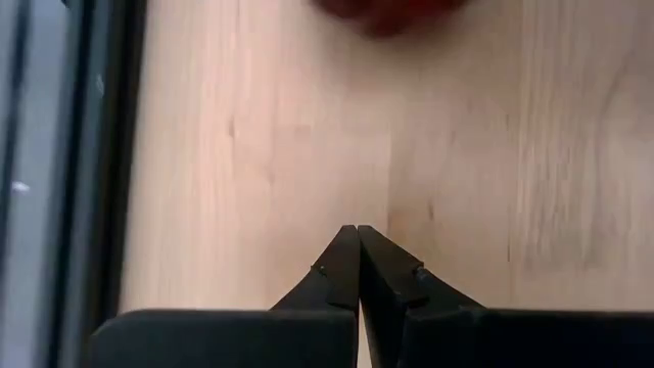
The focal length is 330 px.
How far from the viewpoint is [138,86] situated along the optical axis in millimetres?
145

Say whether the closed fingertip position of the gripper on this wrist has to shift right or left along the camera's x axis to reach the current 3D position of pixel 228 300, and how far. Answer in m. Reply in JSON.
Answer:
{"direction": "left", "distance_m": 0.052}

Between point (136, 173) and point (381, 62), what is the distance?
115 mm

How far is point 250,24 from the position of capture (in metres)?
0.141

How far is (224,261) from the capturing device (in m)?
0.137

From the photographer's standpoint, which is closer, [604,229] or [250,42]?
[604,229]

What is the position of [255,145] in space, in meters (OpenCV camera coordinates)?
(-0.030, -0.017, 0.138)

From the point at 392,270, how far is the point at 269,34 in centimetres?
11.3

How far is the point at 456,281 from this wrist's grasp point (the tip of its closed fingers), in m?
0.044

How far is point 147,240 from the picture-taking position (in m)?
0.141

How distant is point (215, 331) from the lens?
0.113ft

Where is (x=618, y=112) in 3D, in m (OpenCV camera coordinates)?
(0.106, -0.027, 0.120)

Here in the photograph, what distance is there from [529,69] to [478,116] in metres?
0.026

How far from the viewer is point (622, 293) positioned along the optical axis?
117 mm

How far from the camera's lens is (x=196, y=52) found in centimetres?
14.3

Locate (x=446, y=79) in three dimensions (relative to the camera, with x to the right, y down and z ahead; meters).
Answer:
(0.046, -0.042, 0.129)

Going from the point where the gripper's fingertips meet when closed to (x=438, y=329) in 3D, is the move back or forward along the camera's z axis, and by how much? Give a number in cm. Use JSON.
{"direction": "back", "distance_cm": 6.2}

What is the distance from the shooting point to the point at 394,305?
6.7 cm

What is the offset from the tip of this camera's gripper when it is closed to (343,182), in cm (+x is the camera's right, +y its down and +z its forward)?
(-0.4, -2.1, 2.2)

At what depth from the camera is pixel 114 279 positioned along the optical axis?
13.9 cm

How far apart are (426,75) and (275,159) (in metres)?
0.069

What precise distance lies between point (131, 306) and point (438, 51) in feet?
0.544
